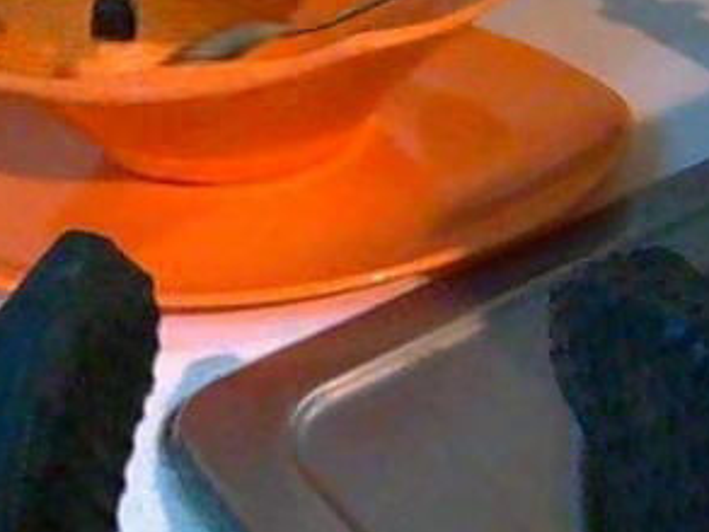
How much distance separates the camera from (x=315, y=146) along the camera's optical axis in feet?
0.93

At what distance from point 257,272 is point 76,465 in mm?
182

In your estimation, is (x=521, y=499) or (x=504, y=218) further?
(x=504, y=218)

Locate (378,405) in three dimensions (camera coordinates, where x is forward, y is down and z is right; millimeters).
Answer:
(221, 31, 5)

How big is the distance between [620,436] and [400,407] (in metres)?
0.13

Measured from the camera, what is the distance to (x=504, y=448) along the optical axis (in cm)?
20.9

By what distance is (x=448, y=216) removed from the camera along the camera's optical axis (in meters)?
0.27

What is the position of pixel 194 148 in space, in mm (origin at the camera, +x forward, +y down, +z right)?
(270, -34, -46)

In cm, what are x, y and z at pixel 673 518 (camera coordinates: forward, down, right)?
(8.3, 2.1, 2.6)

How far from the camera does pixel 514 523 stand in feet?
0.63

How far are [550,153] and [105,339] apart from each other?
0.23 metres

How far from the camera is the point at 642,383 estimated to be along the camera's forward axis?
0.292ft

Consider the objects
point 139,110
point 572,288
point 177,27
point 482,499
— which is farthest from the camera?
point 177,27

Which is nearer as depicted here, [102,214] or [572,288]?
[572,288]

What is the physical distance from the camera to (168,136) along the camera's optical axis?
26.3 centimetres

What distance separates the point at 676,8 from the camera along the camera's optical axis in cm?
41.0

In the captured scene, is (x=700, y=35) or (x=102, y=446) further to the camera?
(x=700, y=35)

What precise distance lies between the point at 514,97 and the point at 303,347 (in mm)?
130

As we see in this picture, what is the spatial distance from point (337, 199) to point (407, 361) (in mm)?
71

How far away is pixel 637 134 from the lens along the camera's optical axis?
321 millimetres

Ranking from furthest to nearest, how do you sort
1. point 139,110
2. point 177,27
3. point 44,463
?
point 177,27 → point 139,110 → point 44,463

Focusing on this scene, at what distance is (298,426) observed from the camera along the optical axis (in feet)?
0.71

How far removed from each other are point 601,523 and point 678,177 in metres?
0.13
